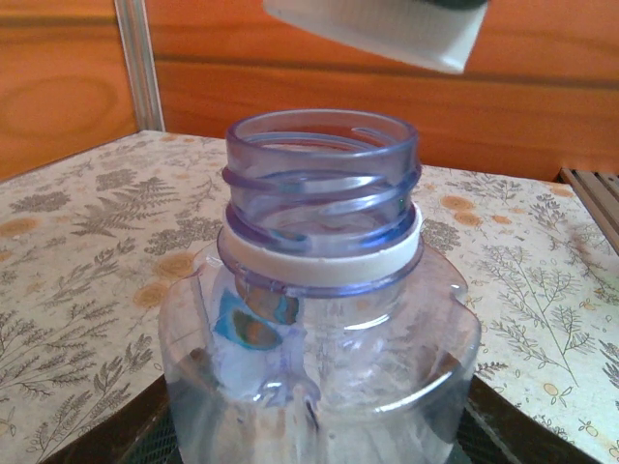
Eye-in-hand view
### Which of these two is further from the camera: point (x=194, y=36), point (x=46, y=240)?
point (x=194, y=36)

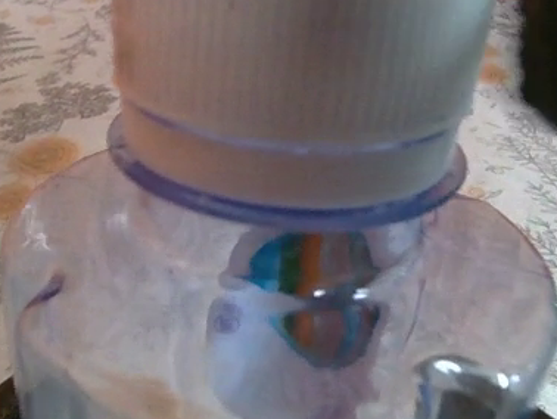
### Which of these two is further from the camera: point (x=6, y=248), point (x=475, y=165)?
point (x=475, y=165)

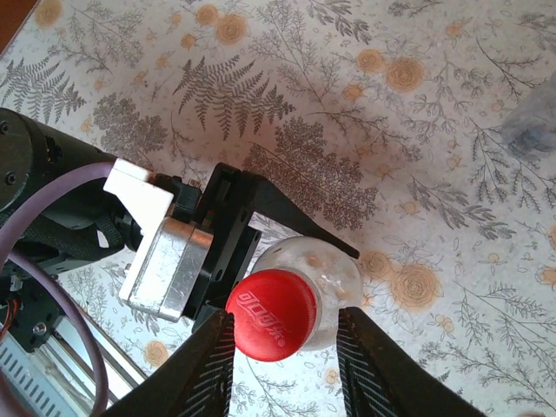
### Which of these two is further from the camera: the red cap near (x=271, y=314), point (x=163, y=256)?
point (x=163, y=256)

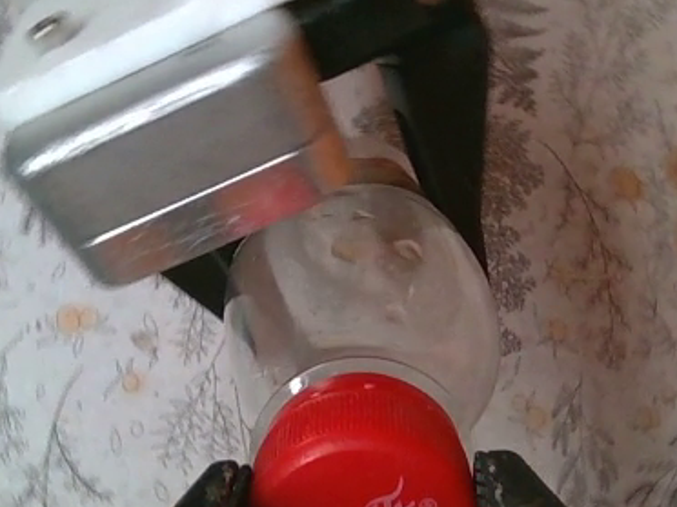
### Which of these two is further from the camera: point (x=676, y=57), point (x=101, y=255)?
point (x=676, y=57)

